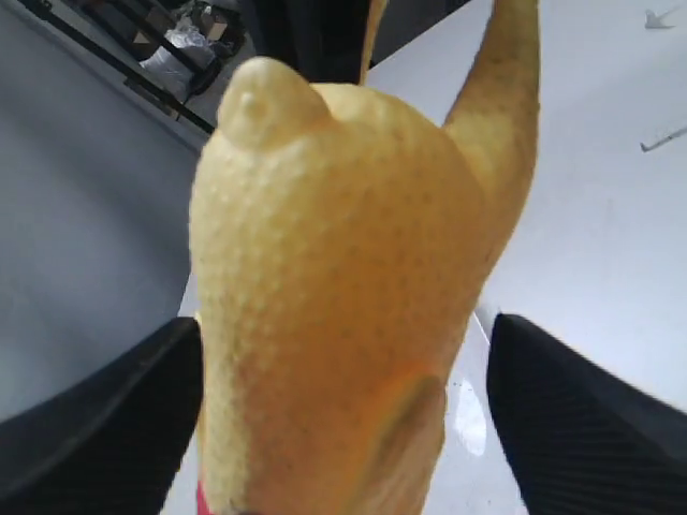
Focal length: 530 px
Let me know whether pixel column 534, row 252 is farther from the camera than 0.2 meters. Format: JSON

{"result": true}

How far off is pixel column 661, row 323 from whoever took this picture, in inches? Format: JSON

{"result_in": 12}

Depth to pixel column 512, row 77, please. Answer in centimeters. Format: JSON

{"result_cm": 11}

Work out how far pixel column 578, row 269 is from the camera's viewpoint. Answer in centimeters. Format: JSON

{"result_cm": 36}

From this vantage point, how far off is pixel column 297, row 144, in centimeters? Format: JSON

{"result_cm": 8}

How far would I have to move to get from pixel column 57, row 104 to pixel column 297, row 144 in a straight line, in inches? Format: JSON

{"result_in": 39}

